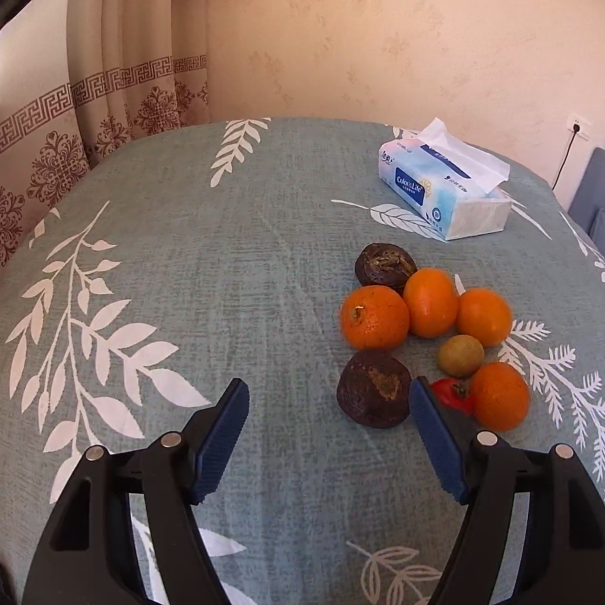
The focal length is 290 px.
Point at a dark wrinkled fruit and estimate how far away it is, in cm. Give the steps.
Pixel: (374, 383)
Endpoints: (371, 427), (375, 350)
Apparent size = √((375 − 371)² + (427 − 350)²) = 77 px
Real size ≈ 3.8 cm
Distance = focal length × real size ÷ apparent size = 290 × 3.8 ÷ 77 = 14.3 cm
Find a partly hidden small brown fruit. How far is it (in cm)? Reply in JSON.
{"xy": [462, 353], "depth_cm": 14.8}
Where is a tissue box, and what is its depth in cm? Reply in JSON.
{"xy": [444, 194], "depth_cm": 21.5}
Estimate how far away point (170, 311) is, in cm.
17.1
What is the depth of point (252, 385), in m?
0.149
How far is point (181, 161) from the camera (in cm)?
29.6
